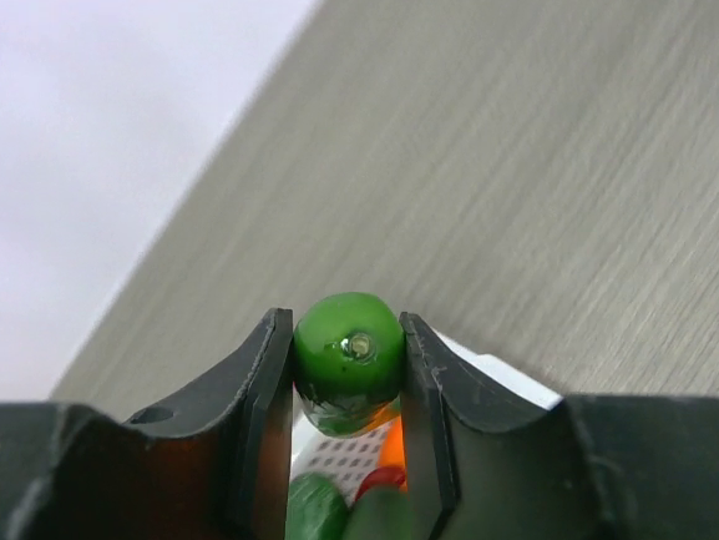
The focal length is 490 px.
**If I'm looking through this camera, how far away is the surface at (38, 1)? Reply in plain English.**
I'd say 11.4 in.

**Find the real distance, not the image one, between the surface at (550, 245) and the surface at (456, 432). Reply in plain English.**
Estimated: 11.3 in.

**Quick check: how far is the surface at (182, 256) from the surface at (430, 81)? Reply in plain English.**
I get 10.2 in.

